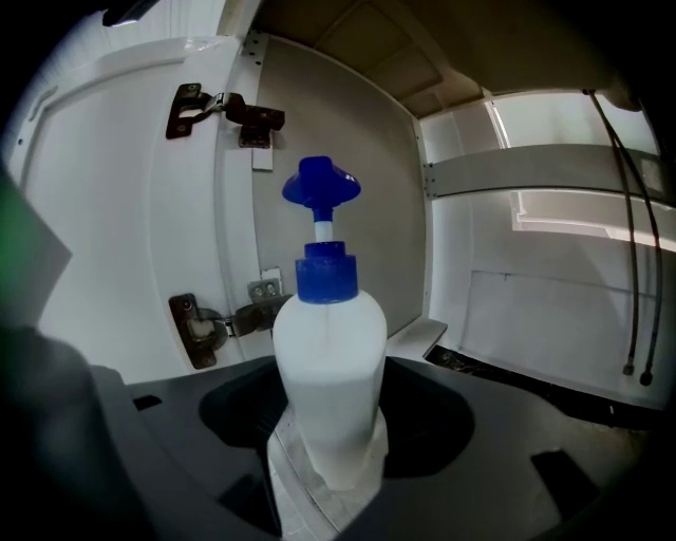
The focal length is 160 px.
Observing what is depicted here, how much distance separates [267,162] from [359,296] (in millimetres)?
145

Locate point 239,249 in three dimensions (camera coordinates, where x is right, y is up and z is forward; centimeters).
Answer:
(-7.8, 2.2, 11.5)

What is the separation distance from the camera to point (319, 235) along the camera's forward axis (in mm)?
70

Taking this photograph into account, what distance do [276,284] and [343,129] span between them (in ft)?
0.744

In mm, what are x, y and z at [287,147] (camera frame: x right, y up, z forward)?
(-49, 132, 132)

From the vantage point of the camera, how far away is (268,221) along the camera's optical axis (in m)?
0.134

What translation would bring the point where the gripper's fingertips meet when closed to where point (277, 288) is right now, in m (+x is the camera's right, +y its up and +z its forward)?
(-0.047, 0.043, 0.035)

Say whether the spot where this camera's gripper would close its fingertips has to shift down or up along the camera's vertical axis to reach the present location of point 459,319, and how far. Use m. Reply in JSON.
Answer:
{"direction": "down", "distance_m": 0.063}

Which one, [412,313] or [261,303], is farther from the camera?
[412,313]

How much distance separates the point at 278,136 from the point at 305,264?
0.153m

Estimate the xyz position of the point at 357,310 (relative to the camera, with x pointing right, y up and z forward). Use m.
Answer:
(0.009, -0.014, 0.068)

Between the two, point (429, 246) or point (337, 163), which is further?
point (429, 246)

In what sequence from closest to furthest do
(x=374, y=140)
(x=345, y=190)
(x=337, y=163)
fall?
(x=345, y=190), (x=337, y=163), (x=374, y=140)

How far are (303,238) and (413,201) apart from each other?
26.8cm

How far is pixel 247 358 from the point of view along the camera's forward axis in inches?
4.73

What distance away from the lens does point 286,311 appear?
0.071 metres

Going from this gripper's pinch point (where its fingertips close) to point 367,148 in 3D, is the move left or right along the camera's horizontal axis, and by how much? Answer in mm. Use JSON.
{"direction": "right", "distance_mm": 54}

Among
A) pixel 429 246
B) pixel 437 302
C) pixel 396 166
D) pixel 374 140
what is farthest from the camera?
pixel 437 302

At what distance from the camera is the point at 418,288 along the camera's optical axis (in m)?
0.346

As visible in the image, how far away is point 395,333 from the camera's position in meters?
0.308

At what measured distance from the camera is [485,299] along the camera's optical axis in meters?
0.314

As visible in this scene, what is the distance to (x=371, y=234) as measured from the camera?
23.0cm

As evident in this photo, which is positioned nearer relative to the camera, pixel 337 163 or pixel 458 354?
pixel 337 163

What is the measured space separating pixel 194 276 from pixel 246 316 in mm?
49

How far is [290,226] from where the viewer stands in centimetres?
14.9

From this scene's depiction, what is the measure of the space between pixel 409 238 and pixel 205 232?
31.7 cm

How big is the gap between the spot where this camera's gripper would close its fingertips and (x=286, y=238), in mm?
108
